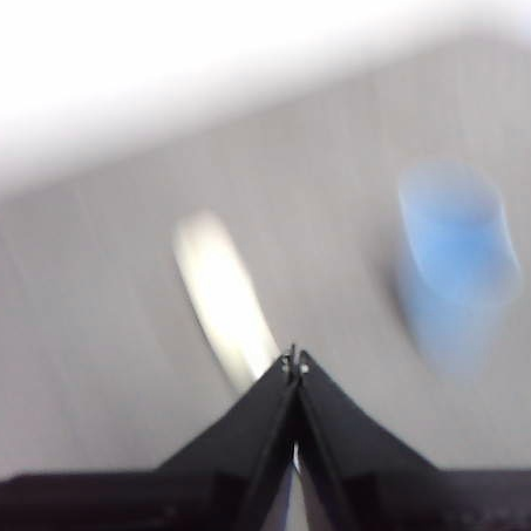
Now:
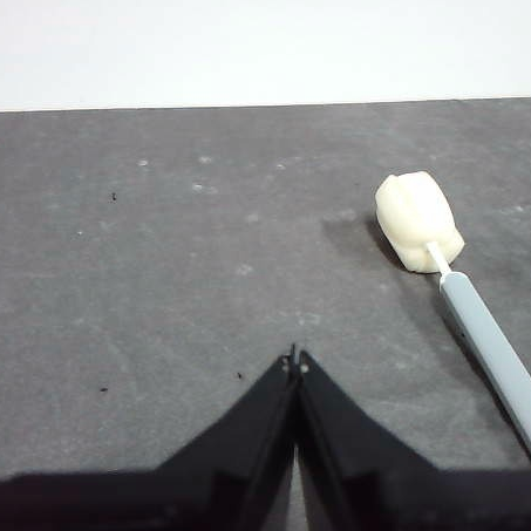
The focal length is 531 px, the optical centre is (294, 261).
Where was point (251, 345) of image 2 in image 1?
hidden
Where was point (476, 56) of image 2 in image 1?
[257, 51]
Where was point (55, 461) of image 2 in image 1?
out of view
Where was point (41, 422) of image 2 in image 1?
out of view
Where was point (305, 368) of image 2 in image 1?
on the gripper
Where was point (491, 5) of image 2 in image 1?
[259, 2]
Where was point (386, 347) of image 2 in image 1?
hidden
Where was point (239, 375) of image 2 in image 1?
hidden
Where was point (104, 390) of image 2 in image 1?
out of view
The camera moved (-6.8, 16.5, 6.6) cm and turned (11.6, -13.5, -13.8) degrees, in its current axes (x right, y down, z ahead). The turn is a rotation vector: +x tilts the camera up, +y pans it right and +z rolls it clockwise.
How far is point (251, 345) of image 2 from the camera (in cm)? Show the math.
Same point in image 1: hidden, so can't triangulate
Estimated depth: about 32.2 cm
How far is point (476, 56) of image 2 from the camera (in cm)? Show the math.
Same point in image 1: (257, 51)
Lens distortion: small
Corrected for the turn = (257, 51) rotated by (-11.6, 13.5, 13.8) degrees = (418, 176)
Disparity in y = 176 - 56 = 120 px
Pixels from centre = 176 - 261 = -85 px
Depth = (focal length * move down - pixels from centre * move ahead) / disparity = (531 * 16.5 - (-85) * 6.6) / 120 = (8761.5 - (-561)) / 120 = 9322.5 / 120 = 77.7 cm
